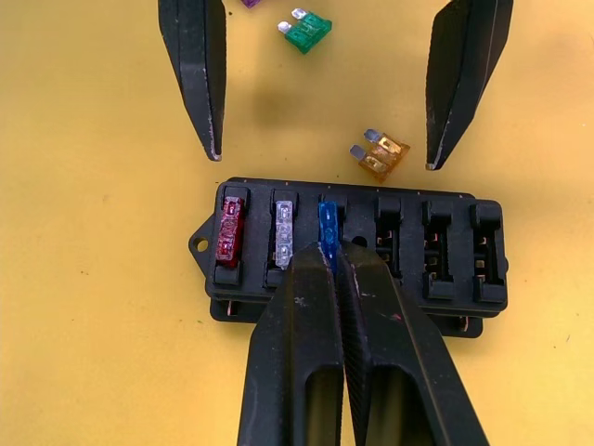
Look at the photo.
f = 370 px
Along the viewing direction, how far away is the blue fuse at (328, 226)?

10.2 cm

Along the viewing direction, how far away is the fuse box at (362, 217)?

11.0 cm

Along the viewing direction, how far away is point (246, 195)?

10.8 cm

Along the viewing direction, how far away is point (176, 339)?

12.1 cm

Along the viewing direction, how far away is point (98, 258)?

12.7 cm

